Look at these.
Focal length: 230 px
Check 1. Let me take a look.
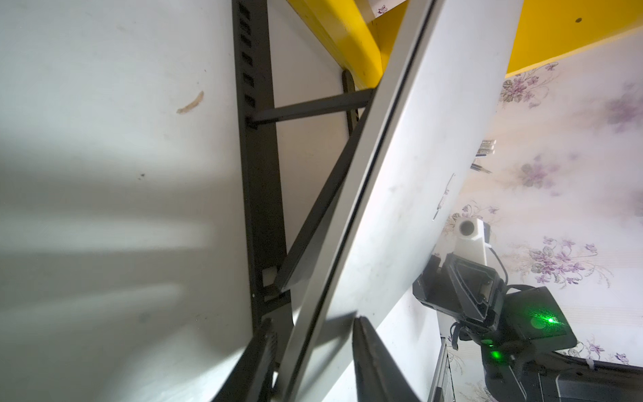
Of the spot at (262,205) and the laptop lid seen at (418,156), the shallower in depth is the laptop lid seen at (418,156).
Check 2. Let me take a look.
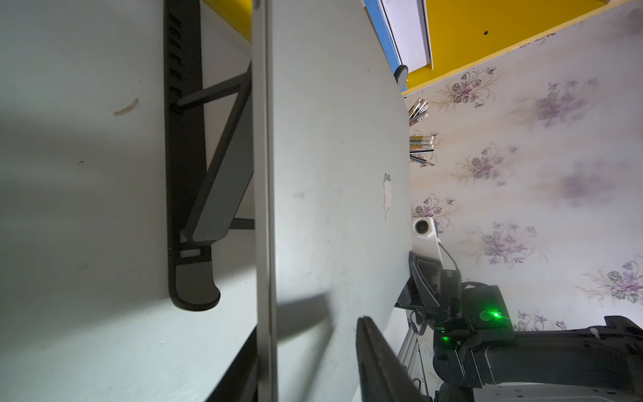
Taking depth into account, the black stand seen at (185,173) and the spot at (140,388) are 0.124 m apart.
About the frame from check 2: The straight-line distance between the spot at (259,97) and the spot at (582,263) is 0.891 m.
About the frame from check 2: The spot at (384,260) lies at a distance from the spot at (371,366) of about 0.123 m.
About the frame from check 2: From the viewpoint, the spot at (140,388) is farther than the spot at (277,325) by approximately 0.055 m.
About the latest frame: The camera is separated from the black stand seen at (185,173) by 0.169 m.
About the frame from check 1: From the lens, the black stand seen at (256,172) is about 0.141 m away.
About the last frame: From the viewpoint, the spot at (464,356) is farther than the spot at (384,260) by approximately 0.174 m.
